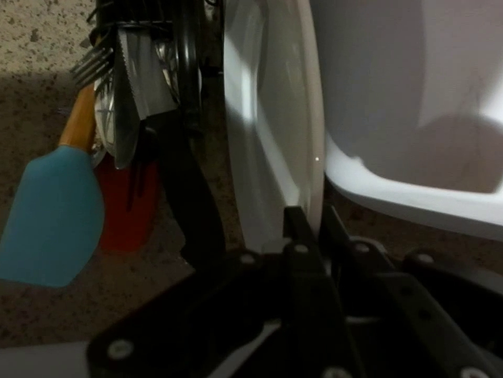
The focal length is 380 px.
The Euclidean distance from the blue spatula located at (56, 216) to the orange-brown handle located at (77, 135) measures 0.064 m.
